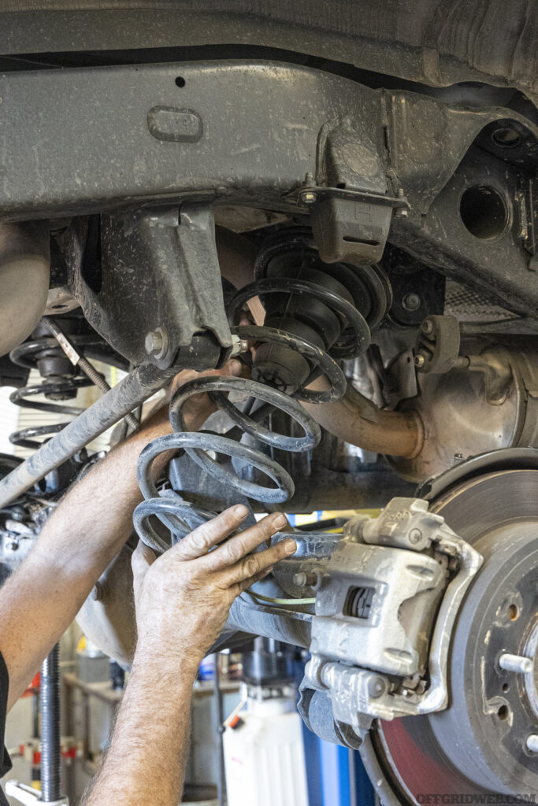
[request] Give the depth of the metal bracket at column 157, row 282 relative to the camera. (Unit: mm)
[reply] 1105 millimeters
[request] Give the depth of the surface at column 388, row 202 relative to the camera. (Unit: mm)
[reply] 1154 millimeters
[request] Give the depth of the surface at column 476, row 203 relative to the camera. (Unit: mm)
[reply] 1335 millimeters
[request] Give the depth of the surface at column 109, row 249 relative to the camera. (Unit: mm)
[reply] 1175 millimeters
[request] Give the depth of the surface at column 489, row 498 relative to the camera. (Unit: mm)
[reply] 1219 millimeters
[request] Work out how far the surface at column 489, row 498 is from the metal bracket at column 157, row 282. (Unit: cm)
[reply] 40.0 centimeters
